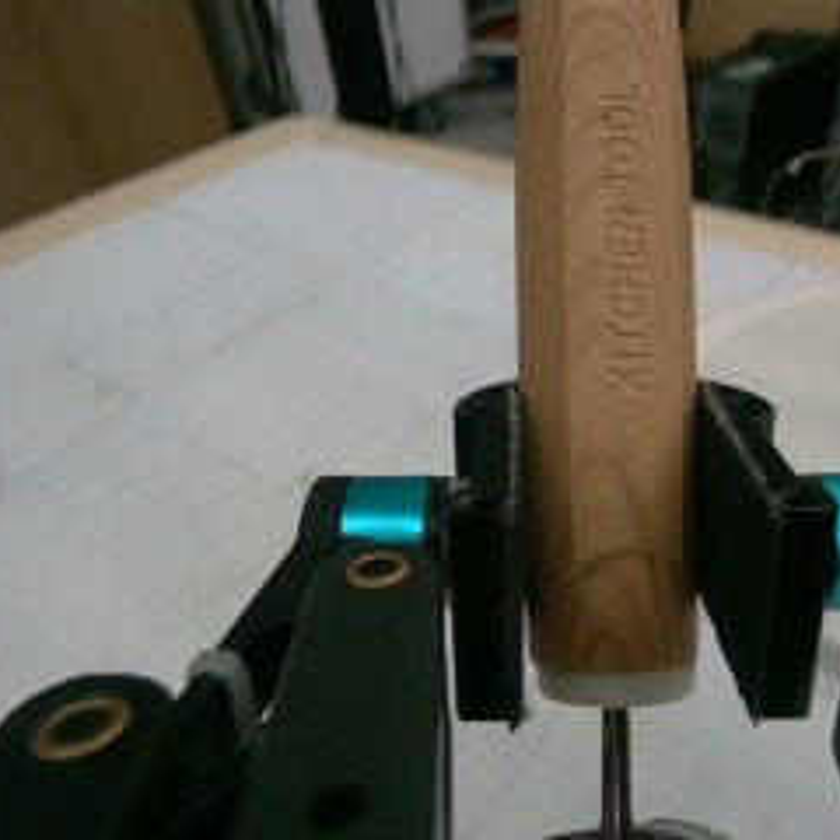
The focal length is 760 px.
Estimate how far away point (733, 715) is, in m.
0.21
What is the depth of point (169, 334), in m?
0.38
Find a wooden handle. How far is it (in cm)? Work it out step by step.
Pixel: (603, 117)
Edges: (519, 353), (694, 353)
Span in the image = 694 - 519 = 175 px
Actual span ~ 2.2 cm
Distance from the camera = focal length * actual span / span in the image = 760 * 2.2 / 175 = 9.6 cm
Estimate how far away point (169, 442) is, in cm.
31.9
